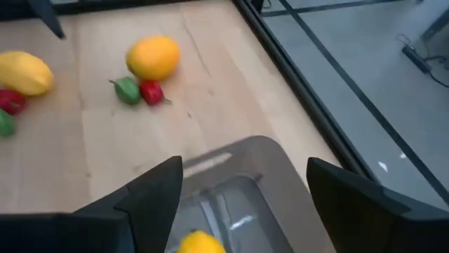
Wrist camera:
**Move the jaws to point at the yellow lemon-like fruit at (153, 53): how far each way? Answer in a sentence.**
Lining up the fingers on the yellow lemon-like fruit at (153, 53) means moving them 106 mm to the left and 43 mm up.

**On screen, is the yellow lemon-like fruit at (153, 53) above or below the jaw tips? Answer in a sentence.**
The yellow lemon-like fruit at (153, 53) appears above the jaw tips in the photo.

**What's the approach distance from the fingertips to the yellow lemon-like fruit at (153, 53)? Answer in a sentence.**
In the pointing direction, the distance still to close between the jaws and the yellow lemon-like fruit at (153, 53) is 217 mm.

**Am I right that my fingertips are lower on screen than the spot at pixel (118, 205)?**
No.

